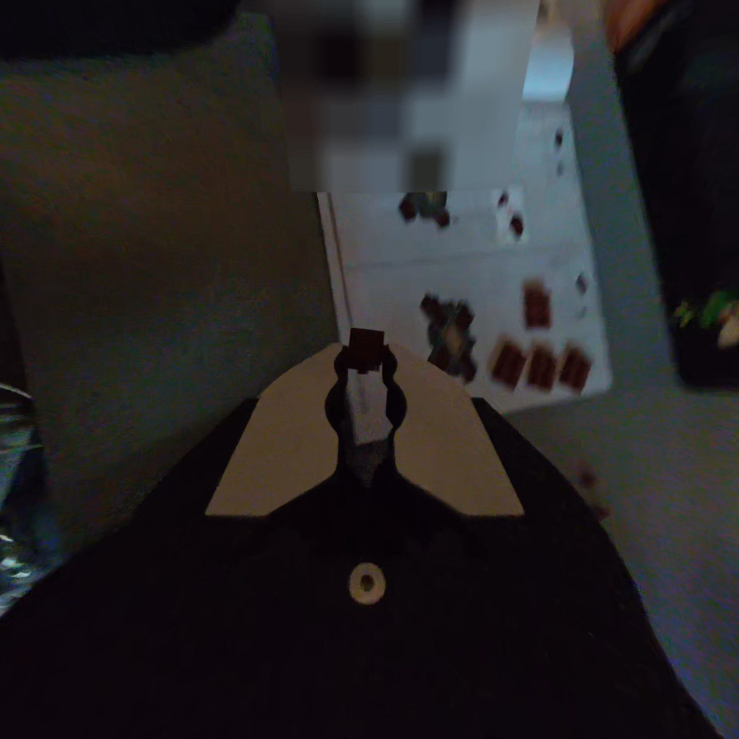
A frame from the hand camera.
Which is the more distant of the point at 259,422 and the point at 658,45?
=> The point at 658,45
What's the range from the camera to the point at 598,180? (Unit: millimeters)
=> 212 mm
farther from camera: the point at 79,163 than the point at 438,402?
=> Yes
